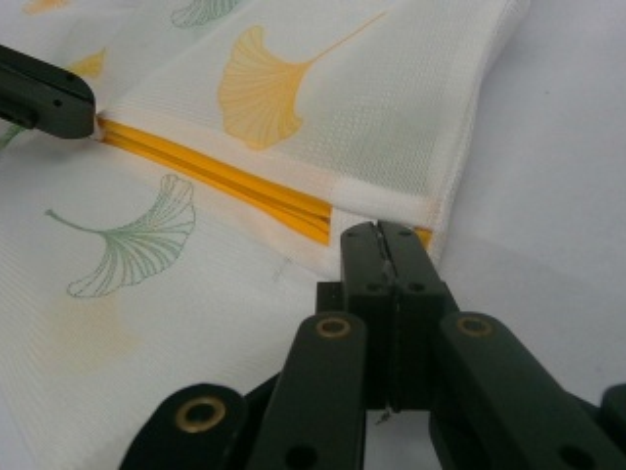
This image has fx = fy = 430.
Is pixel [100, 351] further away from the camera than pixel [259, 329]?
=> Yes.
distance camera pixel [333, 124]
I need it in inches. Leave out the unit.
=> 5.0
How far does the camera sit from pixel [546, 187] (inches)? Leave out the unit.
=> 3.8
